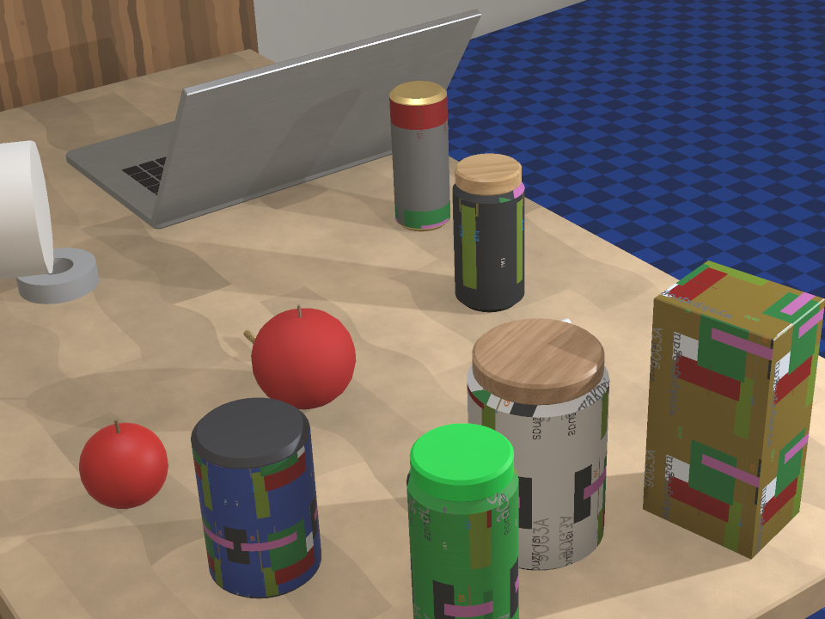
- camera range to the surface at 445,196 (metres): 1.3
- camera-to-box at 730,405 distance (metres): 0.9
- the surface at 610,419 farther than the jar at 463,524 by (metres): 0.3
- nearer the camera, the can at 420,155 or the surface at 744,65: can at 420,155
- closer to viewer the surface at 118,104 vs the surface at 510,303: surface at 510,303
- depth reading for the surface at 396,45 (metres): 1.3
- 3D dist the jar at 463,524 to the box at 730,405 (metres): 0.2
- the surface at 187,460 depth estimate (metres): 1.0
